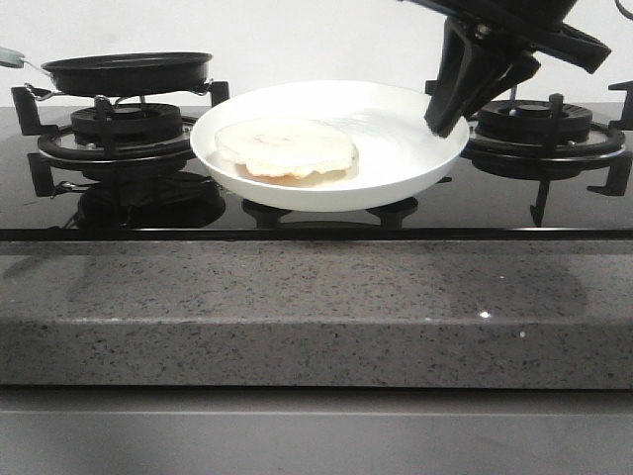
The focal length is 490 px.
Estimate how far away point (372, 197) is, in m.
0.26
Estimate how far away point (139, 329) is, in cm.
23.5
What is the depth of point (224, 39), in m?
0.75
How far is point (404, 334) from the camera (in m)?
0.23
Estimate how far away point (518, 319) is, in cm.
23.0
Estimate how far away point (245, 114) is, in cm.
38.5
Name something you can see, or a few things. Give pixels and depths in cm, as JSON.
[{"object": "white round plate", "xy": [297, 141], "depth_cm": 42.4}, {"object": "fried egg", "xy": [297, 141], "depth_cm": 42.4}, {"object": "black glass gas cooktop", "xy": [122, 167], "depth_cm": 44.9}]
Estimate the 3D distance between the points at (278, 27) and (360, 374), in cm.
64.3
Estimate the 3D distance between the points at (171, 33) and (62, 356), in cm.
64.3
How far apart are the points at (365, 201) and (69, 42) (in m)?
0.71
